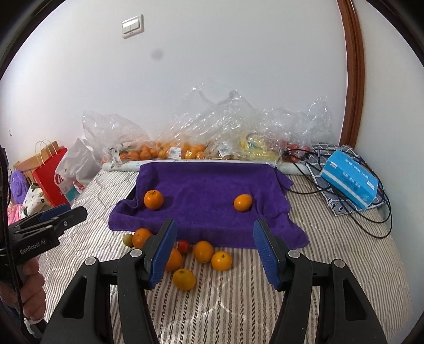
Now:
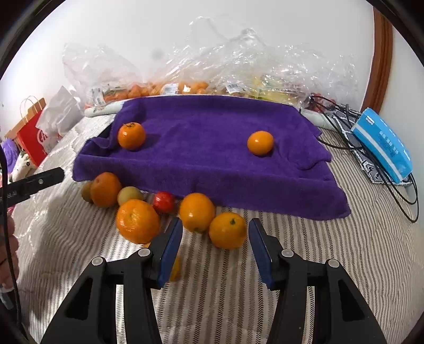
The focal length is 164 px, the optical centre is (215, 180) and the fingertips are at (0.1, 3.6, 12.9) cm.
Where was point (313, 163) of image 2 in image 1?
[277, 214]
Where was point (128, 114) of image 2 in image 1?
[146, 179]
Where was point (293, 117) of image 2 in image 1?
[269, 175]
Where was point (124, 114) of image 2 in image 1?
[142, 179]
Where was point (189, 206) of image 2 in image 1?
[199, 248]
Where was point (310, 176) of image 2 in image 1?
[275, 224]
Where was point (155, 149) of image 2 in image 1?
[171, 209]
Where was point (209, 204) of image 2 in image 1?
[210, 246]
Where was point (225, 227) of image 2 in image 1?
[219, 259]
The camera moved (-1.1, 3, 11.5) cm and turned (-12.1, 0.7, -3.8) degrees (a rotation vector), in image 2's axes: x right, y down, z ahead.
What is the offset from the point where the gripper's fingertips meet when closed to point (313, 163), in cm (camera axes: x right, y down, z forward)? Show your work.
Same point in image 1: (277, 214)
Lens distortion: too large to triangulate
Depth ≈ 17.1 cm
Right of the camera ≈ 11.8 cm
Down from the camera ≈ -2.0 cm
Offset = (right, down, depth) - fingertips = (11.8, -2.0, 17.1) - (0.1, 3.6, 12.9) = (11.7, -5.6, 4.2) cm
Between the fingers? no
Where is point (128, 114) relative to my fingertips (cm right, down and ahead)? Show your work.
Same point in image 1: (146, 179)
Lens distortion: too large to triangulate
Depth ≈ 26.2 cm
Right of the camera ≈ -16.5 cm
Down from the camera ≈ -12.6 cm
Offset = (right, down, depth) - fingertips = (-16.5, -12.6, 26.2) - (0.1, 3.6, 12.9) = (-16.6, -16.2, 13.3) cm
Between the fingers? no
